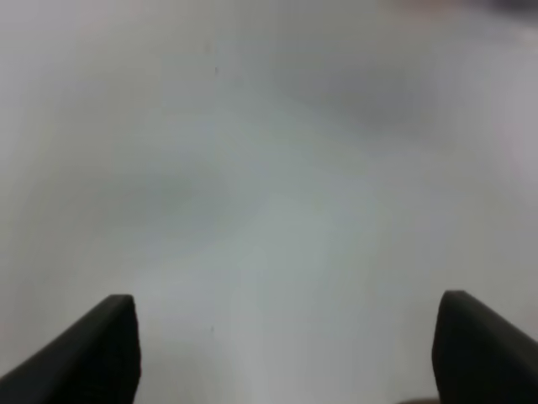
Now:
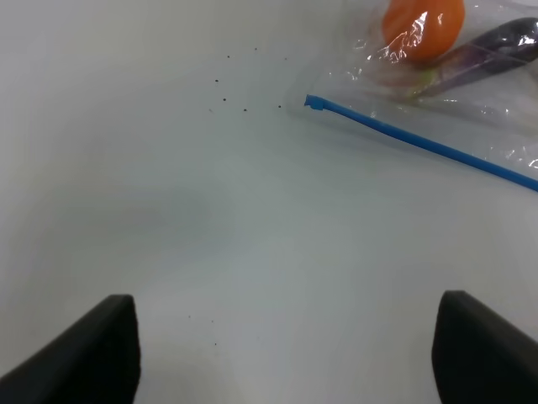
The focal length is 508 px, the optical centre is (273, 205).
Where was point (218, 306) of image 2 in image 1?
[215, 291]
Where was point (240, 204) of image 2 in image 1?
[235, 186]
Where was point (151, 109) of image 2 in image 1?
[141, 90]
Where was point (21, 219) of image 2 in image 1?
[11, 205]
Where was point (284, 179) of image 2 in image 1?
[279, 160]
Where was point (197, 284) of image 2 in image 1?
[193, 268]
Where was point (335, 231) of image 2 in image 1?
[332, 212]
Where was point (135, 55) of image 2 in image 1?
[123, 32]
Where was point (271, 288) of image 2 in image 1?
[267, 271]
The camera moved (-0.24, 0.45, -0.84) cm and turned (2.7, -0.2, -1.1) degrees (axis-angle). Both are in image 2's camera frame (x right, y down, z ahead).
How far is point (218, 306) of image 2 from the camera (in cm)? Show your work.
Same point in image 1: (215, 291)
Lens distortion: small
With the camera's turn undone = (215, 291) rotated by (-2.7, 0.2, 1.1) degrees = (214, 315)
Parallax in y = 315 - 306 = 9 px, too small to triangulate
Estimated depth ≈ 38.0 cm
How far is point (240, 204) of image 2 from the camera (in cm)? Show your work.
Same point in image 1: (235, 186)
Lens distortion: small
With the camera's turn undone = (235, 186) rotated by (-2.7, 0.2, 1.1) degrees = (237, 209)
Parallax in y = 209 - 204 = 5 px, too small to triangulate
Estimated depth ≈ 42.2 cm
